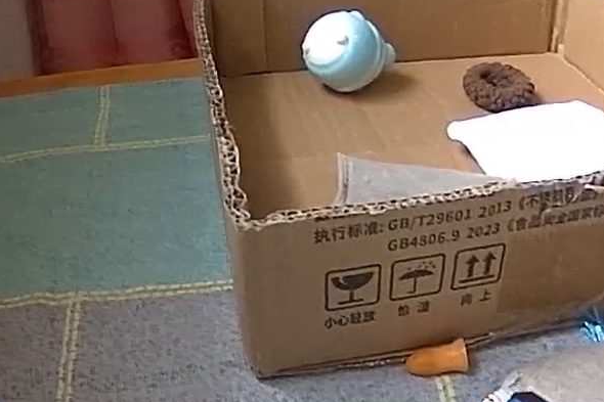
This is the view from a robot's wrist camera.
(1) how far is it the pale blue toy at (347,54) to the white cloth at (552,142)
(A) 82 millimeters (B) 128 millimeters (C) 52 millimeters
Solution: (B) 128 millimeters
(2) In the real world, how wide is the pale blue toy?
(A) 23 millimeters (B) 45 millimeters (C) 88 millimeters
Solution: (B) 45 millimeters
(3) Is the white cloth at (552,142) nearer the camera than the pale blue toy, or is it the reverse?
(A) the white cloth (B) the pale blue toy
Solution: (A) the white cloth
